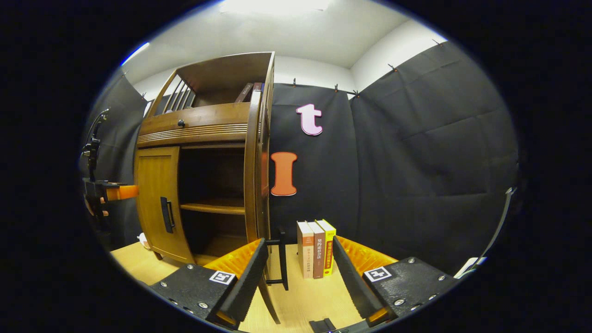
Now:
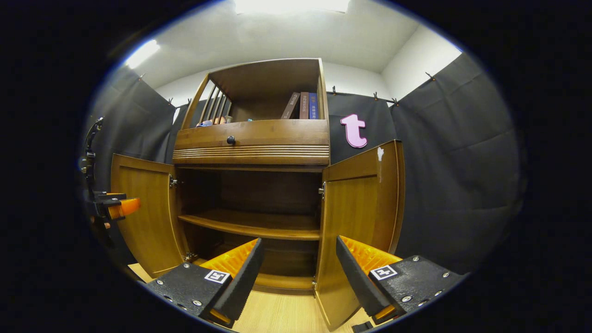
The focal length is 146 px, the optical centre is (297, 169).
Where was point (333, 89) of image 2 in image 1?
[293, 82]
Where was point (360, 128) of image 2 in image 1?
[316, 117]
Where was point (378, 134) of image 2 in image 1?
[334, 123]
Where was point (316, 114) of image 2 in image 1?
hidden
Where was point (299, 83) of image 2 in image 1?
[253, 74]
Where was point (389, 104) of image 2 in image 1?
[350, 96]
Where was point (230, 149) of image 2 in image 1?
[180, 131]
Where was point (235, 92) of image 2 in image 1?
[198, 85]
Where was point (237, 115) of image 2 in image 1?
[198, 105]
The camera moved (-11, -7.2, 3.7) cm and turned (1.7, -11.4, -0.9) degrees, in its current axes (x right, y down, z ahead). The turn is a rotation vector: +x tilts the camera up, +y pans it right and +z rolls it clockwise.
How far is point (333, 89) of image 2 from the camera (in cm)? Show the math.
In image 1: (293, 82)
Lens distortion: too large to triangulate
Depth by eye ~ 106.3 cm
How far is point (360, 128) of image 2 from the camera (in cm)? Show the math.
In image 1: (316, 117)
Lens distortion: too large to triangulate
Depth by eye ~ 97.4 cm
